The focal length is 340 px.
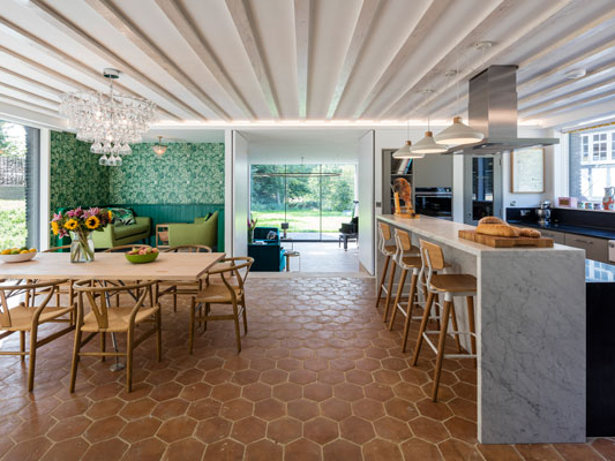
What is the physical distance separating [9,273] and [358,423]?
2770 mm

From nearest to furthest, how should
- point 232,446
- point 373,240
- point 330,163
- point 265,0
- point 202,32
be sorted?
point 232,446 < point 265,0 < point 202,32 < point 373,240 < point 330,163

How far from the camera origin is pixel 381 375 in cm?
259

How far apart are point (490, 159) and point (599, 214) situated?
1741mm

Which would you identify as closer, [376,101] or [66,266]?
[66,266]

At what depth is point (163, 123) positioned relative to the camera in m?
6.07

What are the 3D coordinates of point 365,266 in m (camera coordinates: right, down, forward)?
(1.09, 0.69, 6.41)

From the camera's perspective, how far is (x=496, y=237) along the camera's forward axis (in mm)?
1976

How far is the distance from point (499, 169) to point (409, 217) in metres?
2.63

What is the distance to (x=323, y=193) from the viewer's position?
37.8ft

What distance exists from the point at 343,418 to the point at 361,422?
113 millimetres

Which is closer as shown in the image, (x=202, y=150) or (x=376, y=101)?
(x=376, y=101)

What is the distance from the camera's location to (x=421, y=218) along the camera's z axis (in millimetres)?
4297

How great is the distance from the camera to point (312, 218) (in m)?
11.7

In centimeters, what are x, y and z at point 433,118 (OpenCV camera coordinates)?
(208, -186, 561)

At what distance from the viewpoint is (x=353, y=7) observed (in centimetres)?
244

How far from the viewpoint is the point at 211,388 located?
2397 millimetres

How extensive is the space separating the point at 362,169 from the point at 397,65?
330 centimetres

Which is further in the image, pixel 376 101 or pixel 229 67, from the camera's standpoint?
pixel 376 101

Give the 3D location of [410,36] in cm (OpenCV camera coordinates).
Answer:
(82, -155, 270)

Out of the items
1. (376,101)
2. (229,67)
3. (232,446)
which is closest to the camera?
(232,446)

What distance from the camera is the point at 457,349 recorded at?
9.84 feet

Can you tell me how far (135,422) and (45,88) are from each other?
411 centimetres
